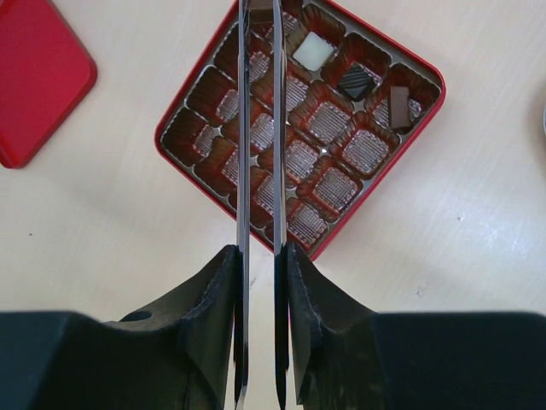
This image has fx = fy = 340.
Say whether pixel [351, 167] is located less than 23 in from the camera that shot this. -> Yes
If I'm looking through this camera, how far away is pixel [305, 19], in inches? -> 10.9
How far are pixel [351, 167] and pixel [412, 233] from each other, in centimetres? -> 8.0
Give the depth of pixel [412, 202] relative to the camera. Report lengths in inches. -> 11.7
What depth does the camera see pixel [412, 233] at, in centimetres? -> 29.9
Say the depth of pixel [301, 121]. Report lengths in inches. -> 12.1
